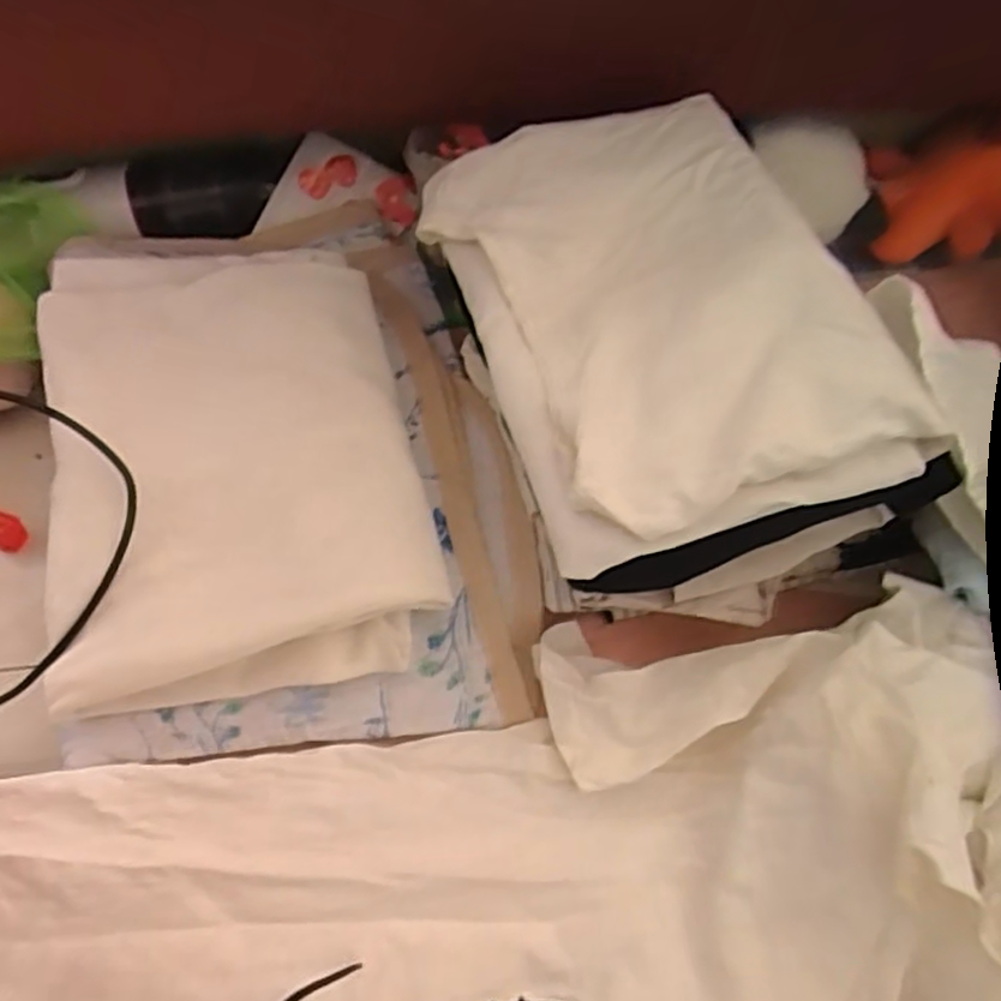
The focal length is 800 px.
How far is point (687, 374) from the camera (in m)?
0.43
